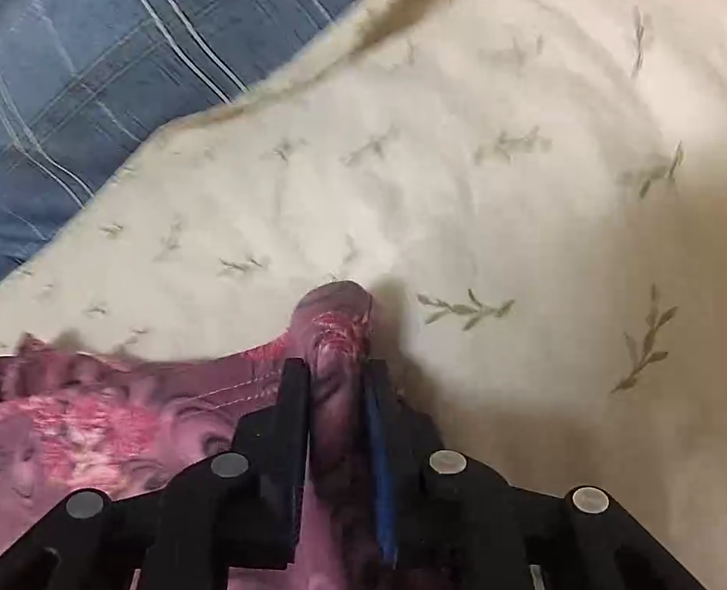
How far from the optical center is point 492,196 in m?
0.144

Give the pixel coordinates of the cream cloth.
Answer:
[588, 185]

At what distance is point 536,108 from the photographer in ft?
0.483

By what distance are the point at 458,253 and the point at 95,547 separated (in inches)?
4.76

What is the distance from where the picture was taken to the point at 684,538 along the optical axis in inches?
3.20

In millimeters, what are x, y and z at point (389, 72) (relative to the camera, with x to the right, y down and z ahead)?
(13, -98, 194)

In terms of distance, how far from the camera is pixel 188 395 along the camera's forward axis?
0.148 metres

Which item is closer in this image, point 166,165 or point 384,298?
point 384,298

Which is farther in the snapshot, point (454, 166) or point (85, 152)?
point (85, 152)

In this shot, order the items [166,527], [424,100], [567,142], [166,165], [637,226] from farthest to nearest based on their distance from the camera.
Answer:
[166,165]
[424,100]
[567,142]
[637,226]
[166,527]

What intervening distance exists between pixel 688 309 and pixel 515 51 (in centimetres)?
11.7

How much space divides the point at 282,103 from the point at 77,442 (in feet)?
0.611

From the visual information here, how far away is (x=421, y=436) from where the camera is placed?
0.094 meters

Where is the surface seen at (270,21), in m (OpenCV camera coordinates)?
(-0.050, -0.150, 0.228)

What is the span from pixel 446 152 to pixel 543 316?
70 mm

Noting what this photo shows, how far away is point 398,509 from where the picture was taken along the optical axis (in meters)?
0.075

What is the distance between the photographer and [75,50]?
23.9cm

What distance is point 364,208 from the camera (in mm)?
168
